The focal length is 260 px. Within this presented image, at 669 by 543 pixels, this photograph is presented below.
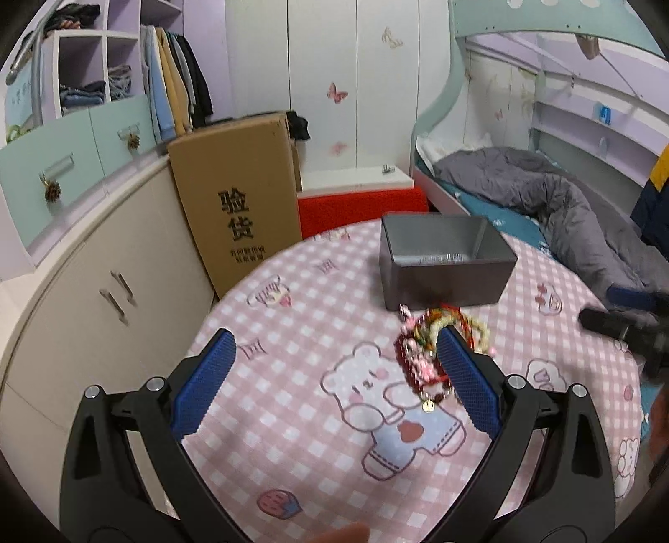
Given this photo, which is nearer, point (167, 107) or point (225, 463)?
point (225, 463)

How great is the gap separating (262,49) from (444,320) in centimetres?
156.6

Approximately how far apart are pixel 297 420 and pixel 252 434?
0.040m

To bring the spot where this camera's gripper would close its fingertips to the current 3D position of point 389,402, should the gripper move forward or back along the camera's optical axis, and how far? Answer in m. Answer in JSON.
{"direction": "forward", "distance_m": 0.059}

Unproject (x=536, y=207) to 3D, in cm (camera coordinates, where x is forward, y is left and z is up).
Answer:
(93.1, -93.7, 23.8)

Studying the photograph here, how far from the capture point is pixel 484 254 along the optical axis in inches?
11.71

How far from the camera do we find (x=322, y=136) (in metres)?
1.450

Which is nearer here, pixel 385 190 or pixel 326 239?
pixel 326 239

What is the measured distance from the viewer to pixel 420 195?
1.388 m

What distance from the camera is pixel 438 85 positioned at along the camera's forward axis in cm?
129.4

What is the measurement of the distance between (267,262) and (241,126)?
24.27 inches

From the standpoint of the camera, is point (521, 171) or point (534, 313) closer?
point (534, 313)

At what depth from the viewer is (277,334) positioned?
0.252 meters

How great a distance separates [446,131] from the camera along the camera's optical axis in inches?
58.63

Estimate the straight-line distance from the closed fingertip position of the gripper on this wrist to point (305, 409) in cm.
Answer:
11.1

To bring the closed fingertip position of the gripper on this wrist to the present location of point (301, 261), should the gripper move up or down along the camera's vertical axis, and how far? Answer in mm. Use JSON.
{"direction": "up", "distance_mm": 31}

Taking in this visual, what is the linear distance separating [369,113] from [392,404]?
1.578 m

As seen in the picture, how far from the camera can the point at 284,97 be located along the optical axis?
1.264 metres

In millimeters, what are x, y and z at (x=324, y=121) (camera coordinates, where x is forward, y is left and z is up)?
(1395, 74, 815)

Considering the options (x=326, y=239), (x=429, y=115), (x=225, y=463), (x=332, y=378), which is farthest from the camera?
(x=429, y=115)

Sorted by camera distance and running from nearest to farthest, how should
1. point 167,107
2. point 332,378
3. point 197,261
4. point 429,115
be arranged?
point 332,378
point 167,107
point 197,261
point 429,115

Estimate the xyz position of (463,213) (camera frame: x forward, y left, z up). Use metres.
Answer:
(1.115, -0.606, 0.214)

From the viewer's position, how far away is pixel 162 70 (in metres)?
0.645

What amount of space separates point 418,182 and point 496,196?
589mm

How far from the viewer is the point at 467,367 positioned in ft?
0.263

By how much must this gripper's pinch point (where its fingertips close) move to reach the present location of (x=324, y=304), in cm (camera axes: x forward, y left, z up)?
(15.2, 1.4, -1.6)

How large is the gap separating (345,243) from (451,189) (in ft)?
3.558
